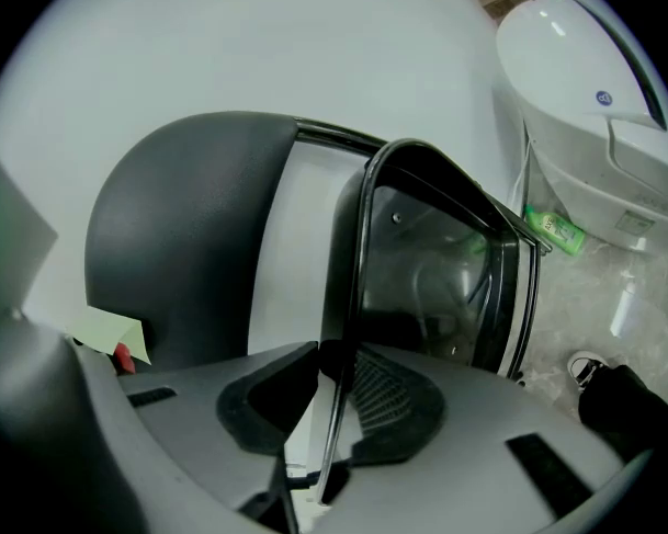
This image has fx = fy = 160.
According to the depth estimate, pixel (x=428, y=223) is 16 centimeters from the camera.
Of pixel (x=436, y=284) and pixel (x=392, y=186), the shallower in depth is pixel (x=392, y=186).
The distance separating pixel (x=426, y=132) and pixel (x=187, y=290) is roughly 34 centimeters.
